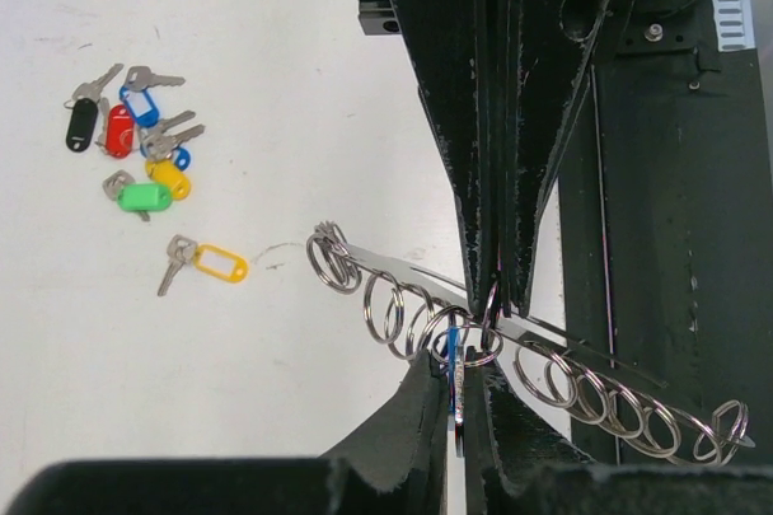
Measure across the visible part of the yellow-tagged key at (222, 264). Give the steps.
Real span ~ 4.9 cm
Edge pixels: (194, 255), (248, 273)
Span in pixels = sqrt((248 - 194)**2 + (273 - 255)**2) = 57 px
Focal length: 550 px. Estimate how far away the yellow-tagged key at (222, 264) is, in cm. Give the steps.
Distance = focal length * real span / span in pixels = 550 * 4.9 / 57 = 47.3 cm
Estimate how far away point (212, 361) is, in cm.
44.7
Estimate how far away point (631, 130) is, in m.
0.447
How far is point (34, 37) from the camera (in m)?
0.494
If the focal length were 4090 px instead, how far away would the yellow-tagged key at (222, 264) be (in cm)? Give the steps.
Distance = focal length * real span / span in pixels = 4090 * 4.9 / 57 = 351.6 cm
